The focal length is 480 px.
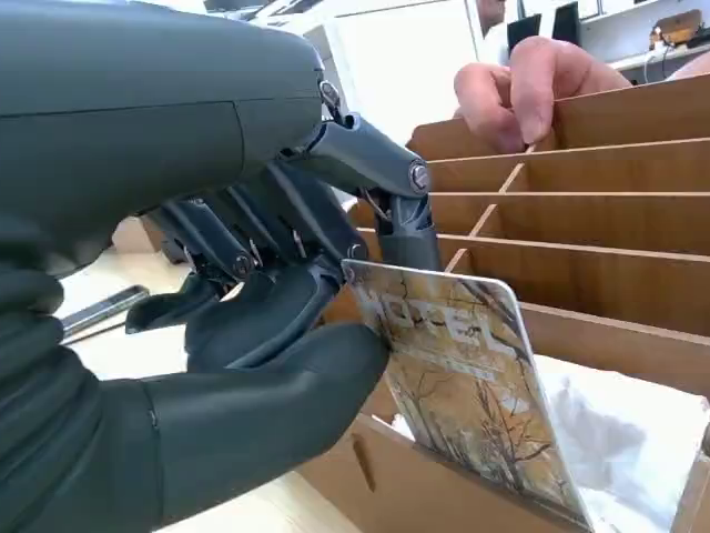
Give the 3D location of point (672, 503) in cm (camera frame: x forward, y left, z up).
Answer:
(9.5, -6.8, -5.1)

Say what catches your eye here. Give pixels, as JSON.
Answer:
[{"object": "printed hotel key card", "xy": [466, 400]}, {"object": "slotted wooden organiser box", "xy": [624, 255]}]

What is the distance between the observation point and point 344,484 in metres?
0.19

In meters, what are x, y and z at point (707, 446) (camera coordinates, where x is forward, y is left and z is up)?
(0.089, -0.071, -0.036)

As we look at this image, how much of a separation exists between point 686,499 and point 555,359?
5.0cm

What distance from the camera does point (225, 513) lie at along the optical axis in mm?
230

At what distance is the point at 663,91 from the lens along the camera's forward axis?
0.551 feet

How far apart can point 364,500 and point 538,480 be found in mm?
96

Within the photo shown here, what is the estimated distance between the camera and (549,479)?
0.317ft

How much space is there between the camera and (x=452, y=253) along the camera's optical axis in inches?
7.42

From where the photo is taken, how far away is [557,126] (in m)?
0.20

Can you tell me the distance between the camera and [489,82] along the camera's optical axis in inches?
8.85

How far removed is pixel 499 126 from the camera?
0.22 m
